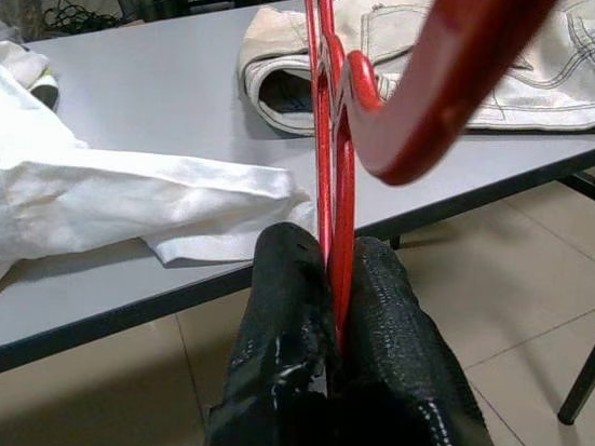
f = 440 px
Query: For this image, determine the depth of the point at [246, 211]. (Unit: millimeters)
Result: 216 mm
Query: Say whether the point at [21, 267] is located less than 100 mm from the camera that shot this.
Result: no
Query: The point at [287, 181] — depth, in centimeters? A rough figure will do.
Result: 22 cm
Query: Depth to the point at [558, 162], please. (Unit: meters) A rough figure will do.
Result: 0.28 m
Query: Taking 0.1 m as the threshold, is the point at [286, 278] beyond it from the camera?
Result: no
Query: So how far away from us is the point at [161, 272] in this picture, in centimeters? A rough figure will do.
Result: 22 cm
